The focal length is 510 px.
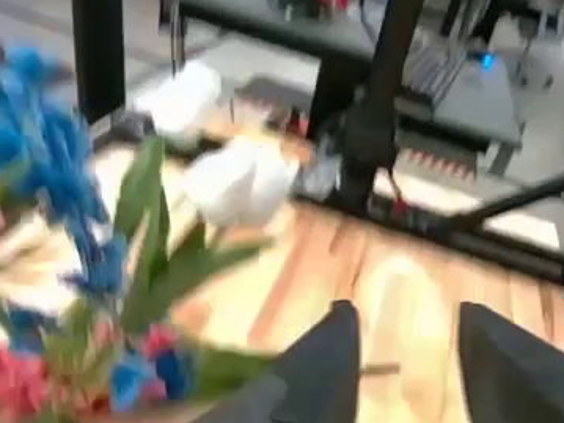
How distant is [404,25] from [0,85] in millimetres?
415

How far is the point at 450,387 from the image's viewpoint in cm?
52.5

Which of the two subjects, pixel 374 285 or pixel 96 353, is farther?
pixel 374 285

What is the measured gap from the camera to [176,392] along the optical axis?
46.0 centimetres

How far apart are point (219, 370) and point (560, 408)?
1.488 ft

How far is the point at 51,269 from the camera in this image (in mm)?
585

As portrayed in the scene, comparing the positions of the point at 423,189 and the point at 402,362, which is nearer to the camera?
the point at 402,362

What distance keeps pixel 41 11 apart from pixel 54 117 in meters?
3.631

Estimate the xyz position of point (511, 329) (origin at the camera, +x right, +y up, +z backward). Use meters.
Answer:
(0.040, -0.021, -0.084)

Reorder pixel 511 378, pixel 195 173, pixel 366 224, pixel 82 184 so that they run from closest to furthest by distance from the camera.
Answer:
pixel 511 378 → pixel 195 173 → pixel 82 184 → pixel 366 224

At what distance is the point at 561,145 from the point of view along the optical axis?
327.7cm

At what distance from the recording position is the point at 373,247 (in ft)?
2.310

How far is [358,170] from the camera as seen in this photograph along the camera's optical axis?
28.72 inches

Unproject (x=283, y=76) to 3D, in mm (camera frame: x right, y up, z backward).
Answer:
(24, 833, -3230)

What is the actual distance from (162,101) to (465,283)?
50.9 centimetres

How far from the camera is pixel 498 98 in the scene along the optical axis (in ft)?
3.721

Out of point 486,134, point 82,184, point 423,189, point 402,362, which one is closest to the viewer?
point 82,184

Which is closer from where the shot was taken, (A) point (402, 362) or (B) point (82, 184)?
(B) point (82, 184)

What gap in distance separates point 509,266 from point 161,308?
58.6 centimetres

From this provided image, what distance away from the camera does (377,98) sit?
2.113 ft

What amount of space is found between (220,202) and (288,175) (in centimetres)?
5.1

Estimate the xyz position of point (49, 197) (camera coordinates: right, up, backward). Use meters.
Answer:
(-0.117, 0.007, -0.283)

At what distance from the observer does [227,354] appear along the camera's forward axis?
0.500 metres
